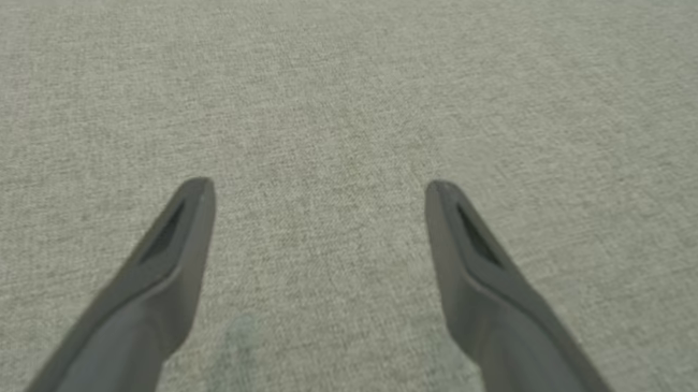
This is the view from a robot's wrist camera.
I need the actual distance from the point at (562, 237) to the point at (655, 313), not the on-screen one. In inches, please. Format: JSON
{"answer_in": 1.2}

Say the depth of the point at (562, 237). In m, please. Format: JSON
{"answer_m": 0.158}

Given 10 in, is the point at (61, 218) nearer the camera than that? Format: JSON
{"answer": true}

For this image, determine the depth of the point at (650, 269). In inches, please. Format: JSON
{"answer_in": 6.0}

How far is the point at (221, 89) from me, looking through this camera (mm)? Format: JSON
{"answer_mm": 198}

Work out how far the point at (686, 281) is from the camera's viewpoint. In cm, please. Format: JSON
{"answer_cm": 15.2}

